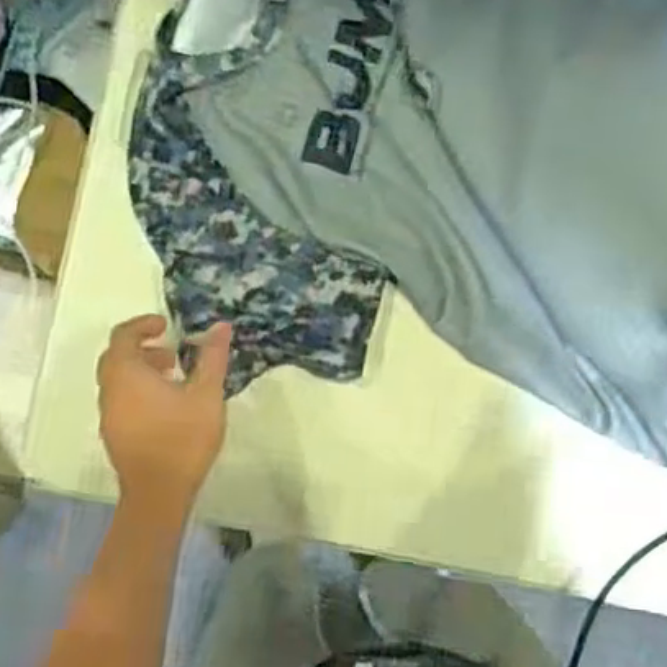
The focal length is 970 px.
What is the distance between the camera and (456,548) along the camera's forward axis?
761 mm

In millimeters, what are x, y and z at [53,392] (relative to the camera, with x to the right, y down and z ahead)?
(-208, 44, 730)

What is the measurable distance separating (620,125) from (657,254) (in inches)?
3.91

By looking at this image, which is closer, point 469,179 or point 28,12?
point 469,179

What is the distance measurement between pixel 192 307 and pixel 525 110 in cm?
29.0

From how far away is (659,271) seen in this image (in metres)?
0.698

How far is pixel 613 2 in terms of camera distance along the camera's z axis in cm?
70.8

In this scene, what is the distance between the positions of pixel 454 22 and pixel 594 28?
0.103 m

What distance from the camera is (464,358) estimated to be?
753mm

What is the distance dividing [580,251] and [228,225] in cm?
26.4

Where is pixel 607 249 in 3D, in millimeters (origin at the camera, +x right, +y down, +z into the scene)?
(203, -62, 714)

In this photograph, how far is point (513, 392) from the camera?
0.750 metres

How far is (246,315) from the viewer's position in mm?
726

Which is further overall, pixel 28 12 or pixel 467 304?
pixel 28 12

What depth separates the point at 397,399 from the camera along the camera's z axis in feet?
2.466

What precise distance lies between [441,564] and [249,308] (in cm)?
24.9

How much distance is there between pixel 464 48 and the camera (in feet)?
2.403

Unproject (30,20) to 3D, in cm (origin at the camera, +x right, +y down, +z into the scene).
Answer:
(-36.0, -37.2, 117.3)

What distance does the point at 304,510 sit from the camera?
0.746 metres

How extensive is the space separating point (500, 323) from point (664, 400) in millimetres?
135
